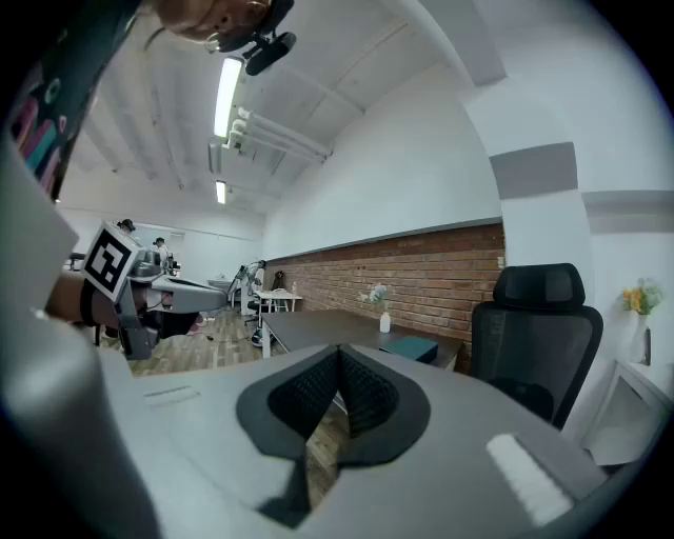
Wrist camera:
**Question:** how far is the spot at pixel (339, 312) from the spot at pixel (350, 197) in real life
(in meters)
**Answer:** 1.14 m.

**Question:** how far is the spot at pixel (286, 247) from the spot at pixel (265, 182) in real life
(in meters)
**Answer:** 1.82 m.

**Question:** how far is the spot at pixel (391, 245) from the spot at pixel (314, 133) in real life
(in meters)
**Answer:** 2.03 m.

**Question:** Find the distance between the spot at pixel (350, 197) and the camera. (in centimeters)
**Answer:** 149 cm.

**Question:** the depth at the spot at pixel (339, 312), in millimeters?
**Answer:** 1499 mm.

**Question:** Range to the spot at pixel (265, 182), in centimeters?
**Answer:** 326 cm.

